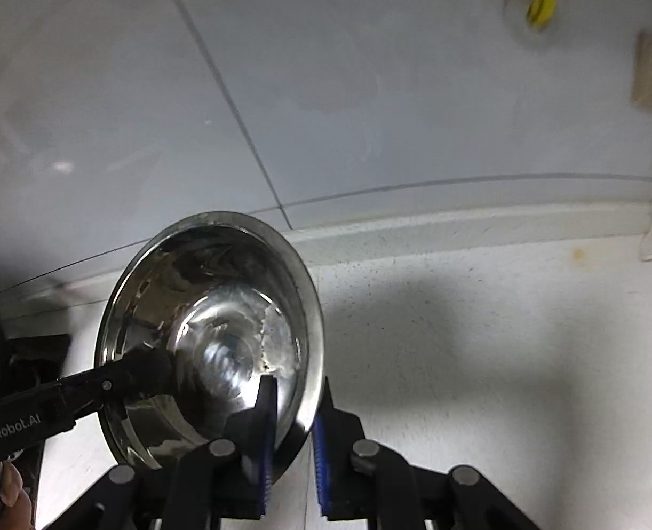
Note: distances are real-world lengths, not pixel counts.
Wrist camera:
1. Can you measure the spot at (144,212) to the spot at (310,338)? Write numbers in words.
Twelve inches.
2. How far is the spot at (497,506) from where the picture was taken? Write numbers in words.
Two inches.
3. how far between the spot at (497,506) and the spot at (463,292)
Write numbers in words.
Eleven inches.
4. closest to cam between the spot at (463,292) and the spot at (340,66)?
The spot at (340,66).
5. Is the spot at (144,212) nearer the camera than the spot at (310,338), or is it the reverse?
The spot at (310,338).
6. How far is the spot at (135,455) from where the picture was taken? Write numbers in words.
Five inches.
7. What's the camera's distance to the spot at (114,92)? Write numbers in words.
Nine inches.
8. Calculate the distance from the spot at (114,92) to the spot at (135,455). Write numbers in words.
Eleven inches.
